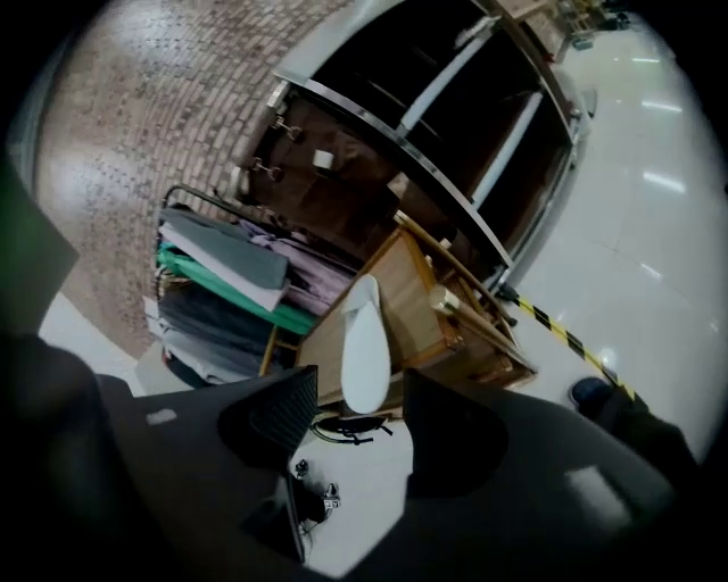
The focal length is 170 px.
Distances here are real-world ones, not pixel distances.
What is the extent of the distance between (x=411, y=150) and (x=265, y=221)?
56.1 cm

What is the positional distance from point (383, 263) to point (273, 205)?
0.313 meters

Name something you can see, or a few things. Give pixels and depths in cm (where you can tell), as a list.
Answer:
- slipper (365, 348)
- table (421, 301): 25.8 cm

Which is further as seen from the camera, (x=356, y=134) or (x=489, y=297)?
(x=489, y=297)

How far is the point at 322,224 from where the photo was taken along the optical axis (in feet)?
1.392

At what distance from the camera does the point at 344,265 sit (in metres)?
0.635

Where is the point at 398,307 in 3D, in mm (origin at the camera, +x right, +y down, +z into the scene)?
(59, 36, 295)

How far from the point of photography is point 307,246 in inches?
23.72

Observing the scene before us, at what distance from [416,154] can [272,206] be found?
0.372 metres

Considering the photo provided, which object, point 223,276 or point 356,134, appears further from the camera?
point 223,276

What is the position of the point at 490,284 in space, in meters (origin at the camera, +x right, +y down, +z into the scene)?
(0.488, -0.008, 0.582)

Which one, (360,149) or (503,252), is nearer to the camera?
(360,149)

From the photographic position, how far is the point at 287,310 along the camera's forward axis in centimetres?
58.6

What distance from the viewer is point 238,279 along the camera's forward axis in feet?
1.505

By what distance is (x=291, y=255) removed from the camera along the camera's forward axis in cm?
54.6

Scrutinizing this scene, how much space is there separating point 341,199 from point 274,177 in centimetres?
17.0

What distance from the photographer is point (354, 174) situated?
340 millimetres

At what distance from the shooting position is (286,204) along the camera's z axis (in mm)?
382
